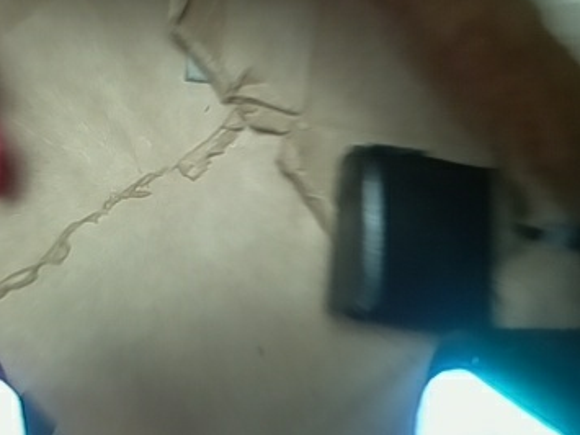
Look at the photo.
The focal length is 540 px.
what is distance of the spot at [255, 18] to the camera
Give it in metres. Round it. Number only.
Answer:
0.17
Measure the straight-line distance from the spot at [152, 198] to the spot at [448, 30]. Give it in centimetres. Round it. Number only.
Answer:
11
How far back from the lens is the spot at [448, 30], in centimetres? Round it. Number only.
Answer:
18
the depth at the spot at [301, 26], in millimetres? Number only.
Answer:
173
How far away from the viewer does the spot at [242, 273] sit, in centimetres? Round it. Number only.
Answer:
17
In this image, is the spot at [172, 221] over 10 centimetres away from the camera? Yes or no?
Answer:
Yes
